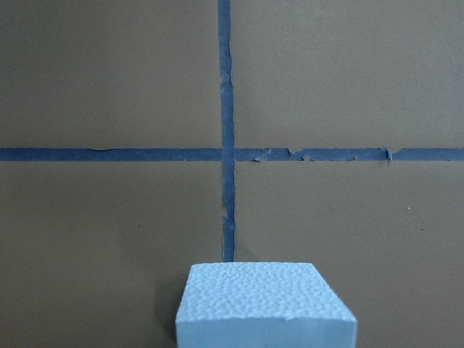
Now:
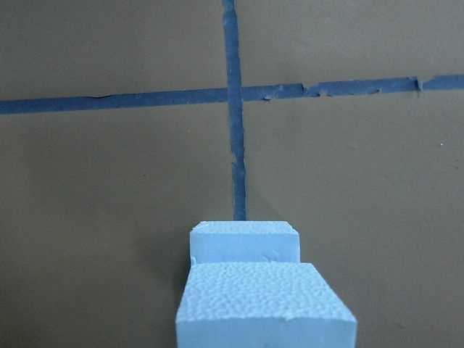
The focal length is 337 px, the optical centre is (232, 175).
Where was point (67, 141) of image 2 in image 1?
[66, 189]
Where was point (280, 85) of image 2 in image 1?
[269, 149]
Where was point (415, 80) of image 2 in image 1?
[385, 151]
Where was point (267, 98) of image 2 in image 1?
[257, 160]
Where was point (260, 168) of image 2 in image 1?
[249, 223]
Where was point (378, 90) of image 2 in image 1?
[354, 158]
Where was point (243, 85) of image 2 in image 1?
[236, 146]
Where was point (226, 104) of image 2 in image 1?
[220, 162]
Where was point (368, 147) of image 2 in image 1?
[345, 208]
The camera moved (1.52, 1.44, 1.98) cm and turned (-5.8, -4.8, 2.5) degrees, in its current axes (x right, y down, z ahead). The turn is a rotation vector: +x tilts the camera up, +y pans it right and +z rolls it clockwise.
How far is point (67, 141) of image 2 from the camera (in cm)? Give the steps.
Same point in image 1: (66, 189)
Lens distortion: small
Without the rotation = (66, 189) rotated by (5.8, 4.8, -2.5) degrees = (100, 161)
Disparity in x = 100 - 67 = 33 px
Pixels from centre = 100 - 232 = -132 px
Depth = (focal length · move right - pixels from centre · move ahead) / disparity = (337 · 1.52 - (-132) · 1.98) / 33 = (512.24 - (-261.36)) / 33 = 773.6 / 33 = 23.4 cm
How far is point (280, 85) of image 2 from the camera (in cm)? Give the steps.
Same point in image 1: (269, 149)
Lens distortion: small
Without the rotation = (269, 149) rotated by (5.8, 4.8, -2.5) degrees = (297, 111)
Disparity in y = 111 - 85 = 26 px
Pixels from centre = 111 - 175 = -64 px
Depth = (focal length · move down - pixels from centre · move ahead) / disparity = (337 · 1.44 - (-64) · 1.98) / 26 = (485.28 - (-126.72)) / 26 = 612 / 26 = 23.5 cm
